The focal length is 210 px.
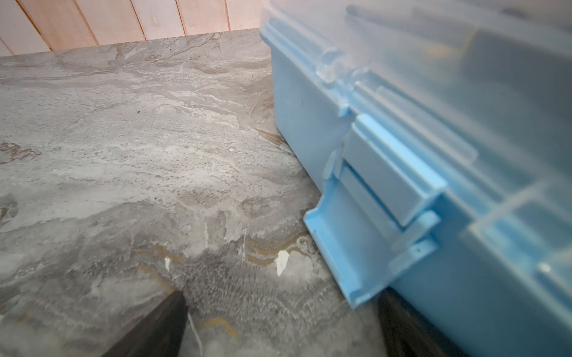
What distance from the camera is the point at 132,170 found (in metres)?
0.153

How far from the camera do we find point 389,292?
87mm

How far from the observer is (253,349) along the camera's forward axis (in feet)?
0.289

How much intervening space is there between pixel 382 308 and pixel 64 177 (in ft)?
0.721

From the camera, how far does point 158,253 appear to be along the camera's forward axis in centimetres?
11.4

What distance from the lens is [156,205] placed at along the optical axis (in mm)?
134

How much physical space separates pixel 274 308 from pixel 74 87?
0.310 metres

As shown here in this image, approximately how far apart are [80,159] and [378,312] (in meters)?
0.226

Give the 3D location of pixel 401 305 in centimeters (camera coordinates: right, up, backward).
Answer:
(4.4, -4.6, -7.9)

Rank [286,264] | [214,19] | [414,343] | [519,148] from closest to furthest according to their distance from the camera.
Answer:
[519,148] < [414,343] < [286,264] < [214,19]

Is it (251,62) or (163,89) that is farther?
(251,62)

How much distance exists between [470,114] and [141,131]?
219 mm

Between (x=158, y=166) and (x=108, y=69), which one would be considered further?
(x=108, y=69)

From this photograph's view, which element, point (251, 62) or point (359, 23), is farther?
point (251, 62)

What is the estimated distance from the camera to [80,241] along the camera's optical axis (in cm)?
11.8

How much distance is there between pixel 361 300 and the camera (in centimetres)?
9.2

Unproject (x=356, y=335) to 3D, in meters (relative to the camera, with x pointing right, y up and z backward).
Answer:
(0.031, -0.066, -0.092)

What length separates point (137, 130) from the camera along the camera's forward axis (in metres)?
0.183

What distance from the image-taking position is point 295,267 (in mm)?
110

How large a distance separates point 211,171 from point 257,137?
48 mm

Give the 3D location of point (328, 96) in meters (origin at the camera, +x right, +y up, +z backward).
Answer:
(0.016, 0.030, -0.081)

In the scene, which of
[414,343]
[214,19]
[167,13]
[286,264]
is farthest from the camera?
[214,19]

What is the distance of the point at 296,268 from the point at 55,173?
7.41 inches
